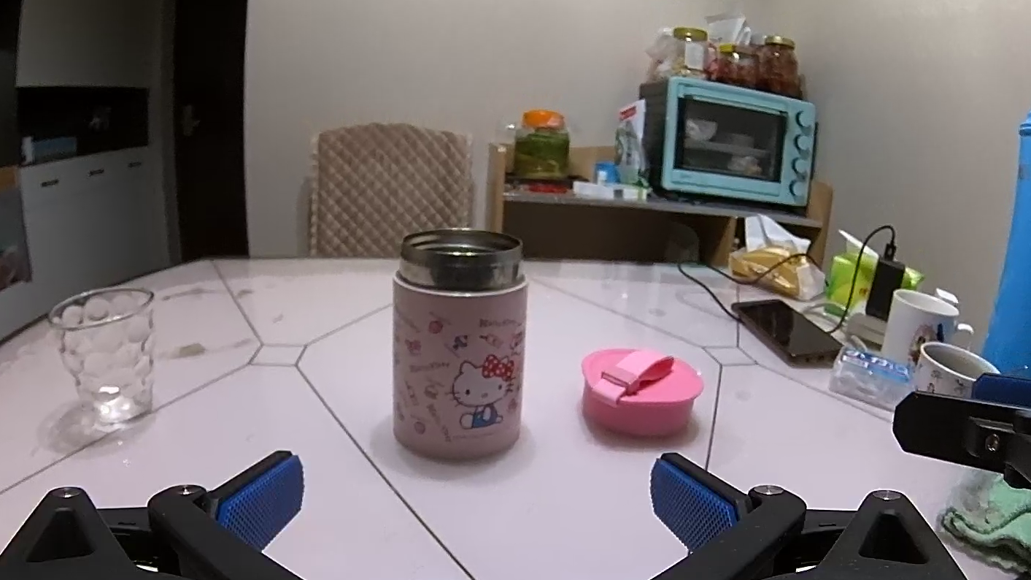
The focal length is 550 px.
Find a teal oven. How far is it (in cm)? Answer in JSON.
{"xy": [735, 143], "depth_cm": 122.5}
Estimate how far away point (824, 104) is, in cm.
113.1
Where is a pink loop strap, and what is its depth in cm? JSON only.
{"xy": [642, 367], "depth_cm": 35.8}
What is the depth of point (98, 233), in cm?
218.7
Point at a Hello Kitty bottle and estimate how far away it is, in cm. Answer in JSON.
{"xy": [460, 288], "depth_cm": 29.9}
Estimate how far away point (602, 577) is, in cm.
23.8
